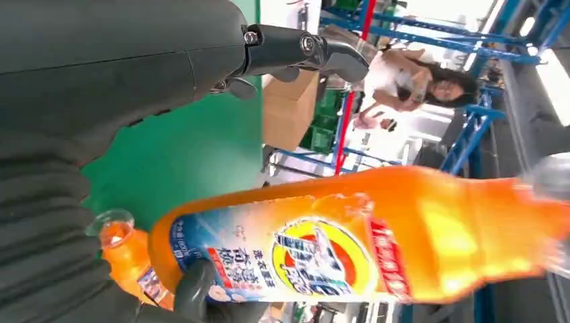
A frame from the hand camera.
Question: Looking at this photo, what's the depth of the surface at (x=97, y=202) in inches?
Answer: 15.7 in

